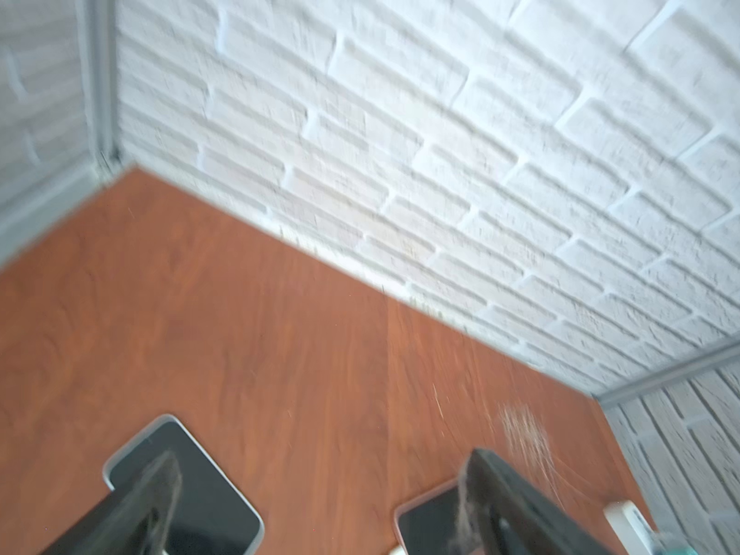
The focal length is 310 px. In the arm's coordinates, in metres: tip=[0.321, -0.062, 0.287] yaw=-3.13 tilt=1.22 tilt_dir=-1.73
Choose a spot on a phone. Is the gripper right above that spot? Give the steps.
Phone: pixel (216, 521)
Where the gripper would land: (197, 533)
Offset right in the picture ≈ 0.014 m
Offset up in the picture ≈ 0.009 m
Picture right, in the arm's axes = (cos(yaw), sin(yaw)) = (cos(-3.13), sin(-3.13)) = (-1.000, -0.012)
Picture up, in the arm's axes = (-sin(yaw), cos(yaw)) = (0.012, -1.000)
Move = offset right × picture right + offset up × picture up = 0.014 × (-1.000, -0.012) + 0.009 × (0.012, -1.000) = (-0.014, -0.009) m
Goal = tip + move = (0.321, -0.062) + (-0.014, -0.009) = (0.307, -0.071) m
Distance to move = √((-0.014)² + (-0.009)²) = 0.017 m
Lined up (within 0.02 m)? 0.017 < 0.02, so yes
